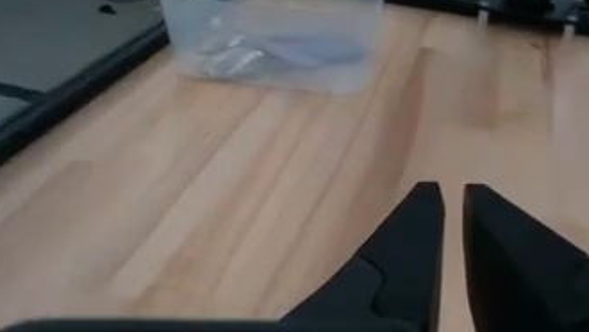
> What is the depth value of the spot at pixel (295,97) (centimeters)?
53.6
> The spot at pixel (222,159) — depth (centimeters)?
46.0
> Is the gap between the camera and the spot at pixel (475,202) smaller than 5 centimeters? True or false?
false
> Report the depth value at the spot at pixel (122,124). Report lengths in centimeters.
50.4
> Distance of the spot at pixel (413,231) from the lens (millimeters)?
82
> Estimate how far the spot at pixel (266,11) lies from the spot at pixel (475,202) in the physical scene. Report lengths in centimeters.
43.2
